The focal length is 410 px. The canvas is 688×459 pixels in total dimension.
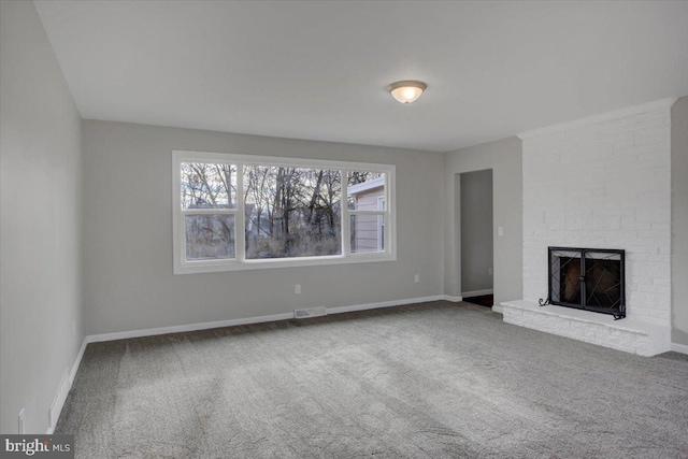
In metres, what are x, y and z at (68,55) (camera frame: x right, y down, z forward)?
(-1.87, -1.18, 2.77)

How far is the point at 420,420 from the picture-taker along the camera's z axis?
101 inches

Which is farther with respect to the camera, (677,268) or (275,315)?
(275,315)

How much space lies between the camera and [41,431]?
2199 millimetres

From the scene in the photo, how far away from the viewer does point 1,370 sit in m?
1.55

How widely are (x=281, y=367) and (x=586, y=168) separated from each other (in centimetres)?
393

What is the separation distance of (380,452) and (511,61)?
2.72 m

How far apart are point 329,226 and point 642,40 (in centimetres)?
402

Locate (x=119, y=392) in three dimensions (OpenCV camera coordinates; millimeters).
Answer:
(-1671, 1218, 3045)

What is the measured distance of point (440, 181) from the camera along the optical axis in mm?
6648

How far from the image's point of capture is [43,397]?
2287 mm

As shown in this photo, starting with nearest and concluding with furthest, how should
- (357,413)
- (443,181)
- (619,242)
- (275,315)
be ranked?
(357,413) → (619,242) → (275,315) → (443,181)

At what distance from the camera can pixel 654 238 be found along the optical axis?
4012 millimetres

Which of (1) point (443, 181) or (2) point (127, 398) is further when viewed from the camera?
(1) point (443, 181)

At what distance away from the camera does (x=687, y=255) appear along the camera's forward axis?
12.4 feet

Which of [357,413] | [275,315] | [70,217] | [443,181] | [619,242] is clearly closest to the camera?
[357,413]

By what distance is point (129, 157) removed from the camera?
4.55 metres

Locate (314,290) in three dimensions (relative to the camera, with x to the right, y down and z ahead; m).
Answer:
(-0.41, 0.84, 5.60)

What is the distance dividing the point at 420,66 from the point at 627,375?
9.70 ft

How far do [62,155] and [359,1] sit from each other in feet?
8.04

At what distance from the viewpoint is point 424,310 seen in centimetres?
584

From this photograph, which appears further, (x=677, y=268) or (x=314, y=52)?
(x=677, y=268)

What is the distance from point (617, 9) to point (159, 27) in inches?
102
